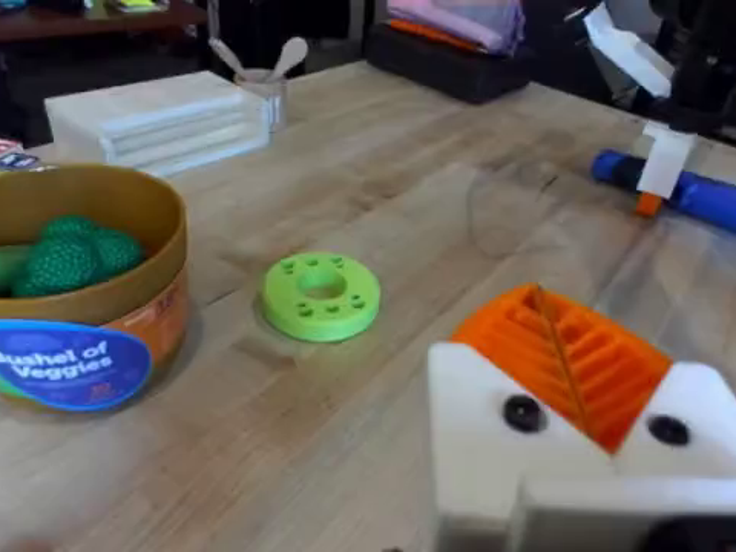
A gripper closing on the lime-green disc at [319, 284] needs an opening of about 0.085 metres.
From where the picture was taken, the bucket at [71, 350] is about 0.285 metres away.
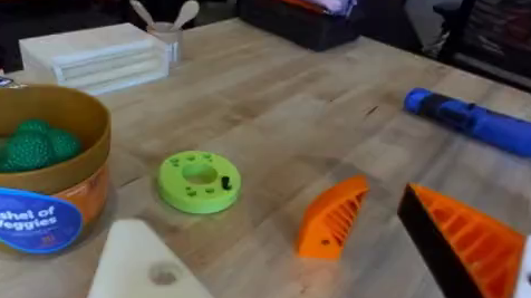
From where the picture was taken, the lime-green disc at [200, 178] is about 0.449 metres away.
